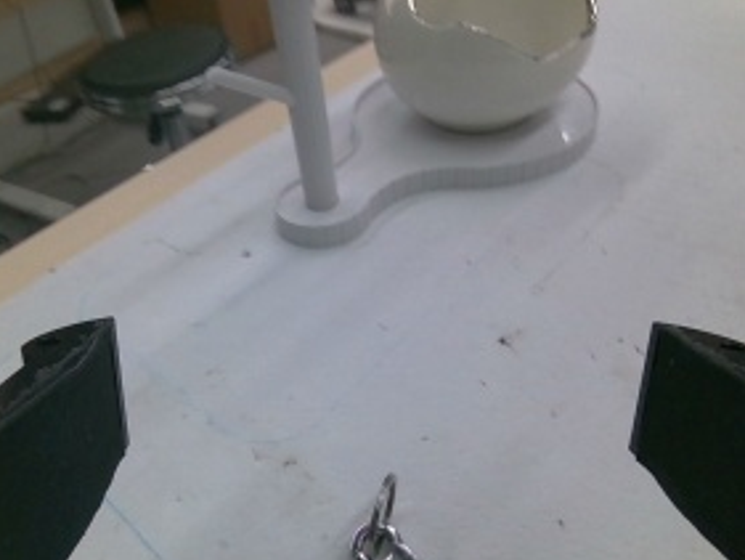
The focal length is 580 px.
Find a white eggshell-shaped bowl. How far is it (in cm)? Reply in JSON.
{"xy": [483, 57], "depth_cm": 31.8}
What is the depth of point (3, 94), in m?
1.645
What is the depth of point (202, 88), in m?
1.044
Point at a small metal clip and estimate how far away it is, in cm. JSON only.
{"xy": [377, 542], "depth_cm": 21.0}
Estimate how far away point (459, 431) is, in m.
0.239
